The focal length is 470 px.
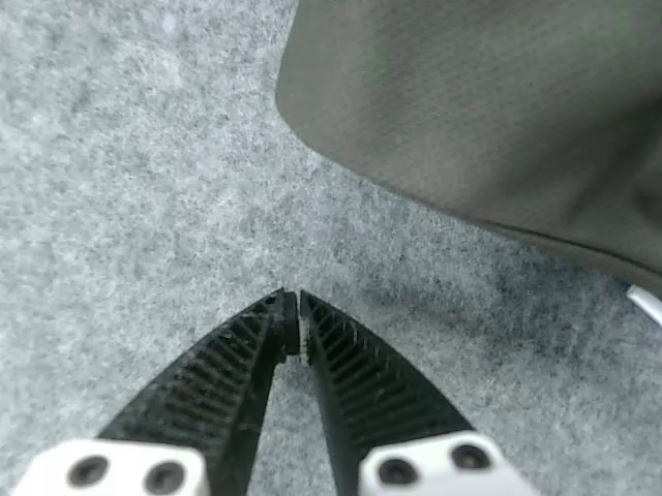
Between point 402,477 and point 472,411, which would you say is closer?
point 402,477

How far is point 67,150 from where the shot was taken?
0.432 ft

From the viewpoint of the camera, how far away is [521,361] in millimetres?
145

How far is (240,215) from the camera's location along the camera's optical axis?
0.136 metres

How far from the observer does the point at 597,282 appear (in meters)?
0.148

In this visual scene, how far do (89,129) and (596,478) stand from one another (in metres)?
0.184

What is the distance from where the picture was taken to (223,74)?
0.137m

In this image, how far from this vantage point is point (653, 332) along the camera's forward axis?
150 millimetres

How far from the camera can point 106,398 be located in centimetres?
13.0

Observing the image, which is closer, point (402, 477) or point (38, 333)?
point (402, 477)

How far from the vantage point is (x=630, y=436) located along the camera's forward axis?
0.485 feet

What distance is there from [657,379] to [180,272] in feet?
0.499

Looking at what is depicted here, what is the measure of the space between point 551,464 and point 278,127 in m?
0.132

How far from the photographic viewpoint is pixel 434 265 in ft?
0.468

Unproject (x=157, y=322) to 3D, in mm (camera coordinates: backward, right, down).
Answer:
(-132, -47, 23)

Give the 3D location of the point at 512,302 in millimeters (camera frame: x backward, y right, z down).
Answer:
(-145, 58, 19)

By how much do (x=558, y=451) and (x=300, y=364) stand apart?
84 mm

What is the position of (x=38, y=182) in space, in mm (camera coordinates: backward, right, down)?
(-130, -79, -16)

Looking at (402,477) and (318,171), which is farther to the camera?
(318,171)

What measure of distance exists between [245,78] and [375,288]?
73 mm

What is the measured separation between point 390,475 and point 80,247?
0.104 metres
